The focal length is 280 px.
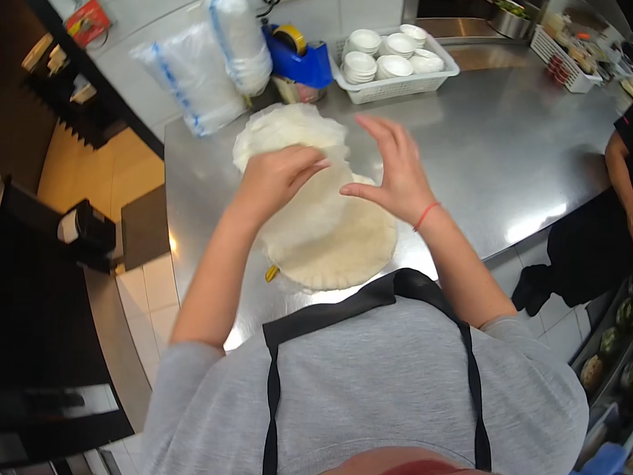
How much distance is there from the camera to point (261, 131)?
434 millimetres

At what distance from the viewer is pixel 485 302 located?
0.296 metres

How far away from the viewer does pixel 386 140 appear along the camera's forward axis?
29.2 centimetres

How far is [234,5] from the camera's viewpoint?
0.341 meters

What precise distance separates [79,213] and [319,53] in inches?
64.09

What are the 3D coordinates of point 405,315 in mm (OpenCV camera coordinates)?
(81, 72, 241)

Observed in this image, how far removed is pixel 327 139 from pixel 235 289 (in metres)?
0.250

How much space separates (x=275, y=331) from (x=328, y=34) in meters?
0.710

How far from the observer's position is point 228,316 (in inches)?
13.11

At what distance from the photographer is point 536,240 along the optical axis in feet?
3.722

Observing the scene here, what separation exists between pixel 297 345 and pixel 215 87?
0.579 metres

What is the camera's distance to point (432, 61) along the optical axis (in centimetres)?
55.3

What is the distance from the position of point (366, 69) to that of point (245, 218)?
48.9 centimetres

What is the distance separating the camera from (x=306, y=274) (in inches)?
20.23

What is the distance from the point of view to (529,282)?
1317mm

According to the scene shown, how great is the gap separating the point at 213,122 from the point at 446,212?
23.51 inches

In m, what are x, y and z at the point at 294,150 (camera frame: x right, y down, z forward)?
(-0.024, -0.095, 0.297)

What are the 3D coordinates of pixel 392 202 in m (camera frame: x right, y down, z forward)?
(0.089, -0.041, 0.319)
